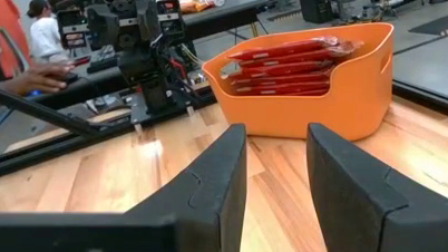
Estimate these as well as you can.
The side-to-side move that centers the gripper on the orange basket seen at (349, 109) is 11.9 cm right.
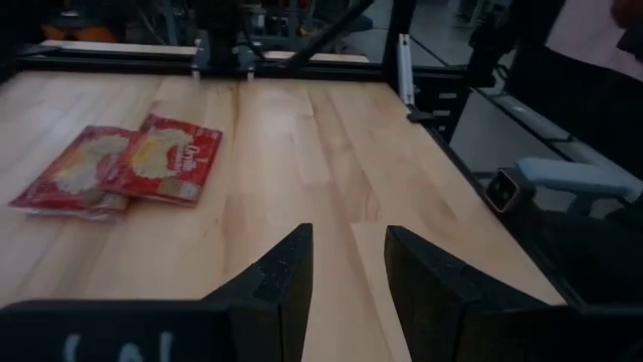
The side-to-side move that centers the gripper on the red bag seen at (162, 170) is 20.3 cm left.
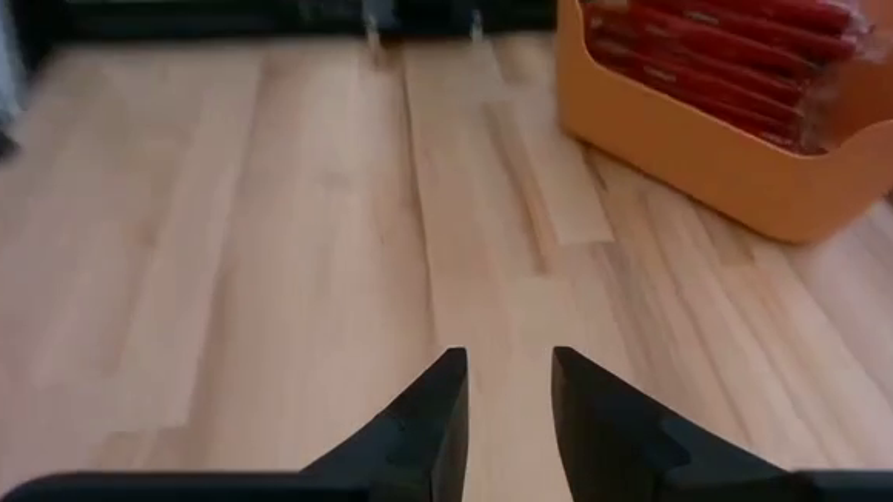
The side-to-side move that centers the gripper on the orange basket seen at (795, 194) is 20.2 cm right.
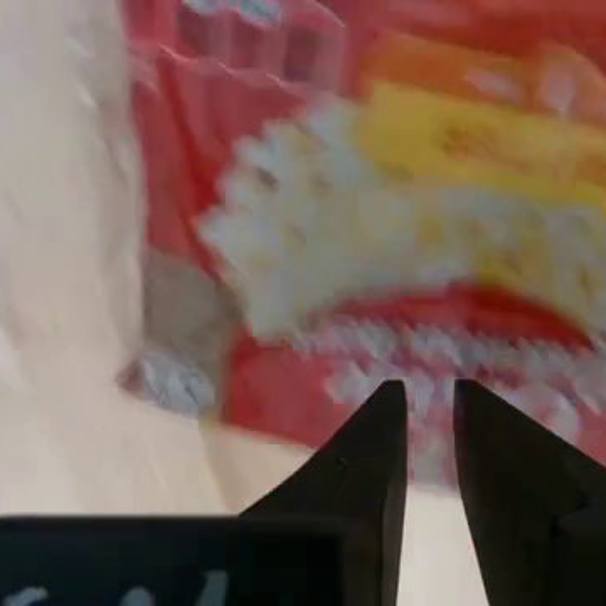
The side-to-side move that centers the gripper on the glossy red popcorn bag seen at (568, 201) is 2.8 cm right.
